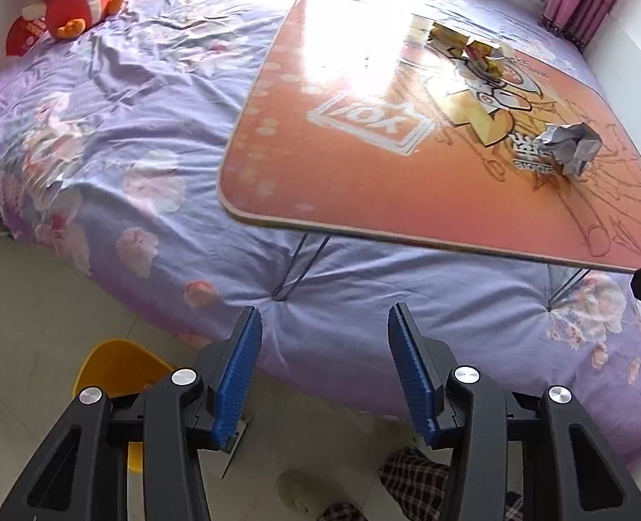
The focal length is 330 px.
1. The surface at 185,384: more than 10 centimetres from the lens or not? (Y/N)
N
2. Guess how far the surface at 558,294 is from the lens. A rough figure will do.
19 inches
